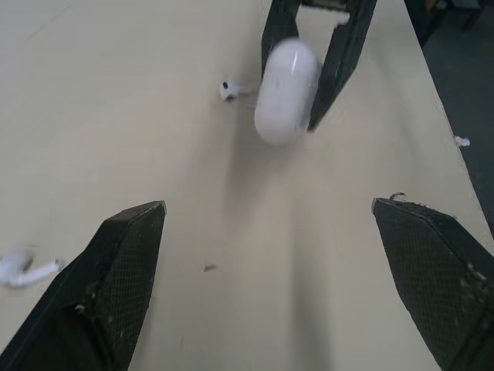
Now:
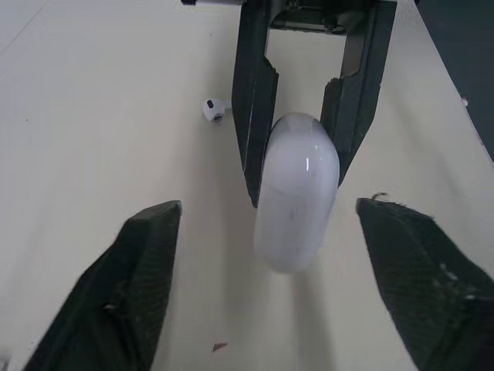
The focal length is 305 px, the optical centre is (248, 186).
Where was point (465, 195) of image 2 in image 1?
[438, 184]
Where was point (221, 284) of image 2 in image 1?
[218, 231]
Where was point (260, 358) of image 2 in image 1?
[246, 291]
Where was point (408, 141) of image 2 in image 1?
[393, 136]
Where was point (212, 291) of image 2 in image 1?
[210, 235]
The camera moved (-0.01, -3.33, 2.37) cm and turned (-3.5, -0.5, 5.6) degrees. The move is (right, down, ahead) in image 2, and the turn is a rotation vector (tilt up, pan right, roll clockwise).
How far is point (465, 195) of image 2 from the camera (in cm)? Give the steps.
Match in image 1: (438, 184)
Lens distortion: small
With the camera's turn undone = (438, 184) rotated by (3.5, 0.5, -5.6) degrees = (440, 146)
Disparity in y = 146 − 195 = -49 px
Pixels from centre = 146 − 186 = -40 px
Depth = (focal length × move down − pixels from centre × move ahead) ÷ disparity = (305 × (-3.33) − (-40) × 2.37) ÷ (-49) = (-1015.65 − (-94.8)) ÷ (-49) = -920.85 ÷ (-49) = 18.8 cm
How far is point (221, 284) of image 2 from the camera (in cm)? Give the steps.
Match in image 1: (218, 231)
Lens distortion: small
With the camera's turn undone = (218, 231) rotated by (3.5, 0.5, -5.6) degrees = (224, 215)
Disparity in y = 215 − 284 = -69 px
Pixels from centre = 215 − 186 = 29 px
Depth = (focal length × move down − pixels from centre × move ahead) ÷ disparity = (305 × (-3.33) − 29 × 2.37) ÷ (-69) = (-1015.65 − 68.73) ÷ (-69) = -1084.38 ÷ (-69) = 15.7 cm
